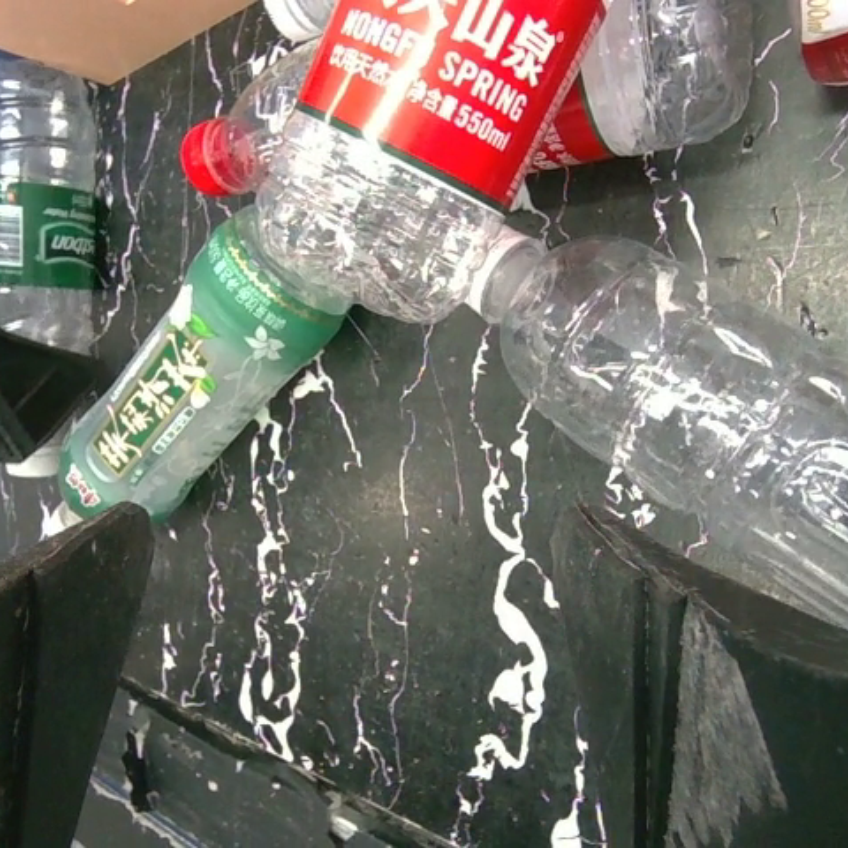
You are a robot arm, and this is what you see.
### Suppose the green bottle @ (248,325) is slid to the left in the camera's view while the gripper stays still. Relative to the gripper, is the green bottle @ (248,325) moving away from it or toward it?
away from it

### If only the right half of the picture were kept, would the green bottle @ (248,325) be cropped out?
yes

